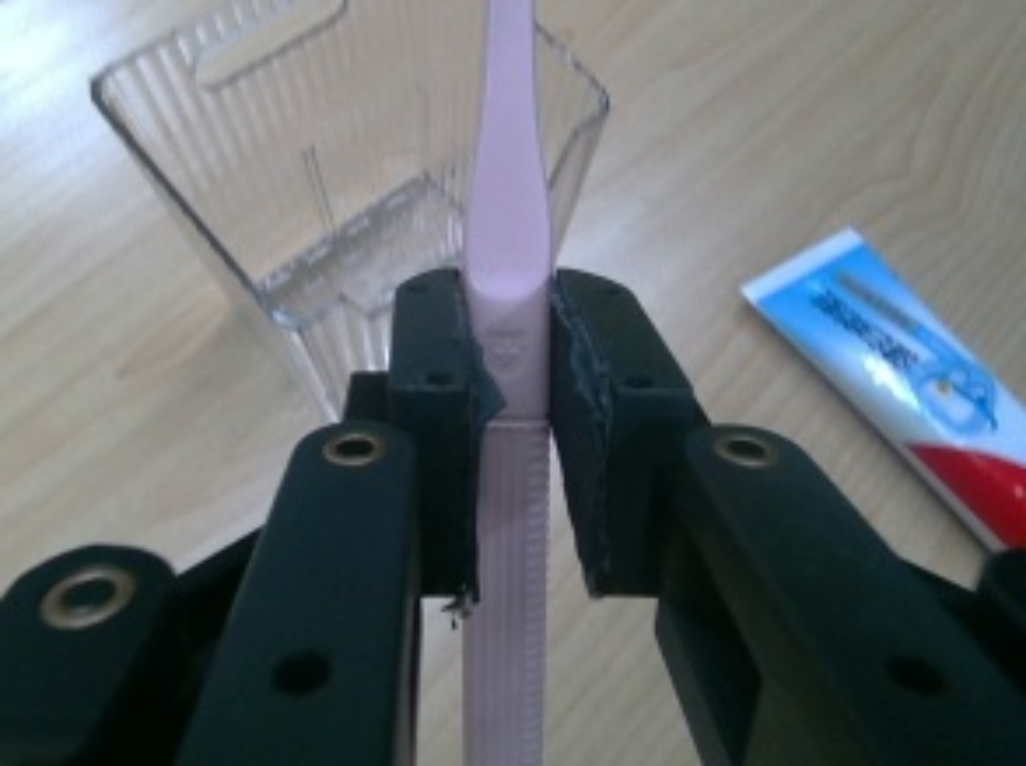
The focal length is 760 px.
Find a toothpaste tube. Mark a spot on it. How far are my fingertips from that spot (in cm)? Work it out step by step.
Where the fingertips would meet: pixel (526, 360), depth: about 11.2 cm
Toothpaste tube: pixel (978, 435), depth: about 24.5 cm
Ahead = object depth - fingertip depth = 24.5 - 11.2 = 13.3 cm
Right of the fingertips: about 15.9 cm
Down from the fingertips: about 2.7 cm
Total distance = sqrt(ahead^2 + right^2 + down^2) = sqrt(13.3^2 + 15.9^2 + 2.7^2) = 20.9 cm
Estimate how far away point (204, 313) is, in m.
0.297
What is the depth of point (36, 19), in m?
0.365
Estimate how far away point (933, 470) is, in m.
0.253
